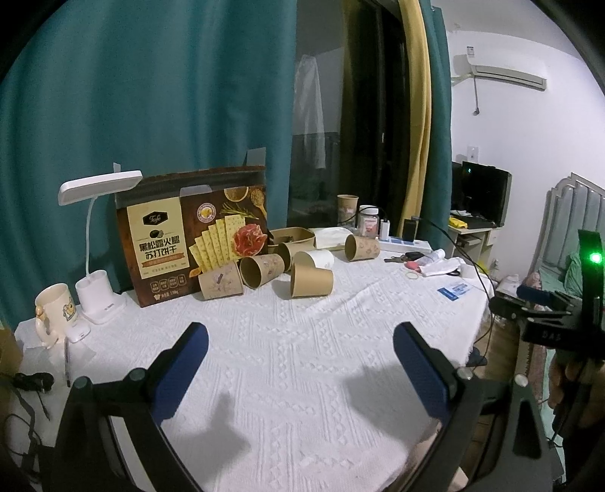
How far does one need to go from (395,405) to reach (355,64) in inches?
62.93

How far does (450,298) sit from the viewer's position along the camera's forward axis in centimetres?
46.2

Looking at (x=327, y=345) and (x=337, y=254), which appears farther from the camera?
(x=337, y=254)

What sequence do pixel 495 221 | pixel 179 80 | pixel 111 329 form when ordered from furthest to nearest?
pixel 495 221 > pixel 179 80 > pixel 111 329

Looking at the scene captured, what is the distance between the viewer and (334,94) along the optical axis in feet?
4.01

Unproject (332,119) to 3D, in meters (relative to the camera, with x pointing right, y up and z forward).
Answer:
(0.209, 0.892, 1.294)

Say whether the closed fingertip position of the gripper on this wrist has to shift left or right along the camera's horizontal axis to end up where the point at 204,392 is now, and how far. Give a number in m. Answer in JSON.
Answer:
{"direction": "left", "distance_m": 0.128}

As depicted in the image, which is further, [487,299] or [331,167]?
[331,167]

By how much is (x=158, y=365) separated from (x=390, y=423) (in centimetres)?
27.7

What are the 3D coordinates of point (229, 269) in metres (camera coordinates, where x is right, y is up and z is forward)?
(-0.141, -0.024, 0.455)

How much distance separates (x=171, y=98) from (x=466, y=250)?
1.73 meters

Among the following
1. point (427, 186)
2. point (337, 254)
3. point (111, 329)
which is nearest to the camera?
point (111, 329)

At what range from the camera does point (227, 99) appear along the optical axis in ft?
1.55

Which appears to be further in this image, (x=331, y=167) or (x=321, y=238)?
(x=331, y=167)

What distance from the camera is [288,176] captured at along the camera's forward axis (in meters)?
0.63

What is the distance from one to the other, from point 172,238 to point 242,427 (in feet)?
1.19

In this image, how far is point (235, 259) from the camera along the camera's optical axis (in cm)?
52.3

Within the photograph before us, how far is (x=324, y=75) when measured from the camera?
1212 millimetres

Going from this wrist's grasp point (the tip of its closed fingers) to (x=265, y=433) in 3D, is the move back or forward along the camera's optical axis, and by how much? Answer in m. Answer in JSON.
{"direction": "forward", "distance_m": 0.081}

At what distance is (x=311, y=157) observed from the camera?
4.827ft

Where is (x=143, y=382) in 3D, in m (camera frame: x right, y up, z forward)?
(-0.056, -0.045, 0.061)

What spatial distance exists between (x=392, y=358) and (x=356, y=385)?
82 millimetres

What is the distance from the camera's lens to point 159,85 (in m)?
0.35

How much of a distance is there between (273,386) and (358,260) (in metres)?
0.45

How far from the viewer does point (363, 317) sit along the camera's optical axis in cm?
42.0

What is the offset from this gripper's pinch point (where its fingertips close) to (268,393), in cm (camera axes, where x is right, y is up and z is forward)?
(-4.1, -14.5, 13.7)

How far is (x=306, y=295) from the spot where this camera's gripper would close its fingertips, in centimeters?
34.2
